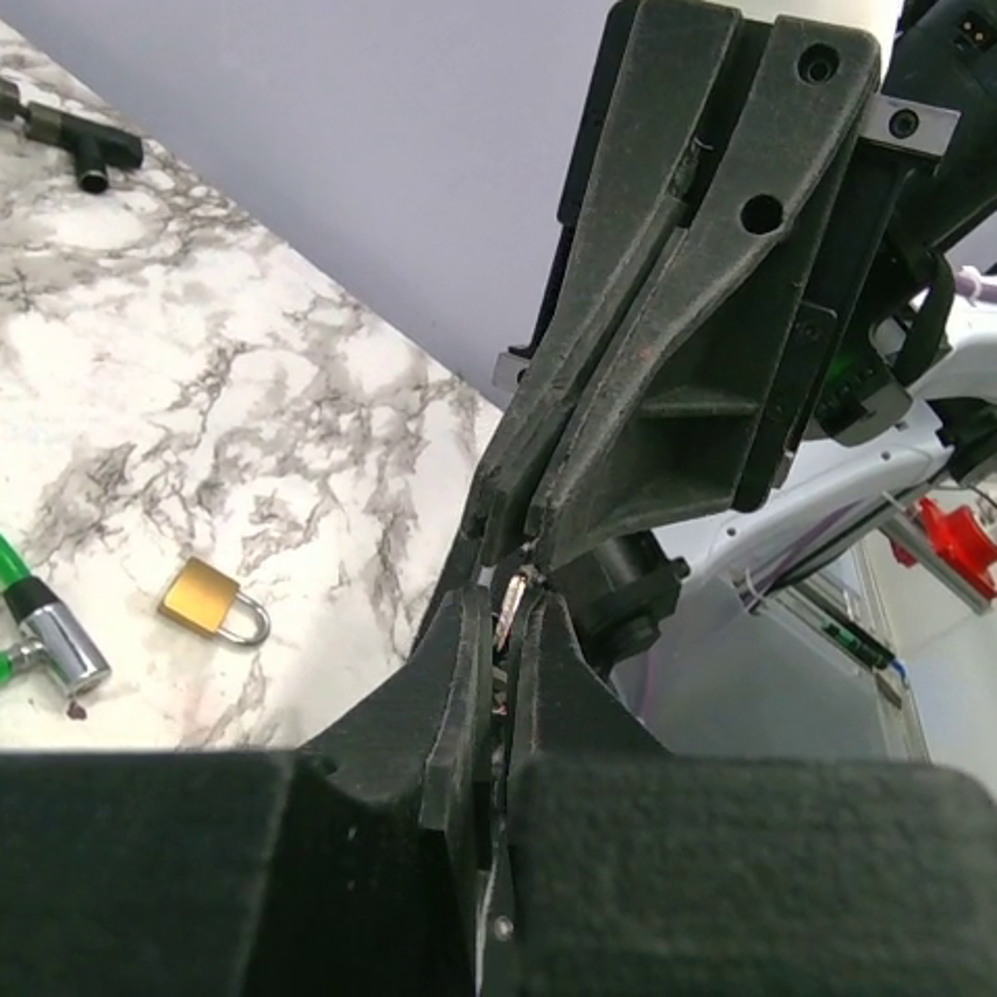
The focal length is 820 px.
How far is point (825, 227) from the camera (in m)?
0.187
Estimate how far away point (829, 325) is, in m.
0.181
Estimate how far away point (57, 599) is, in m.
0.376
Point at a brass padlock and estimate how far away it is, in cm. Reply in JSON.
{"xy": [200, 597], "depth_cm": 43.3}
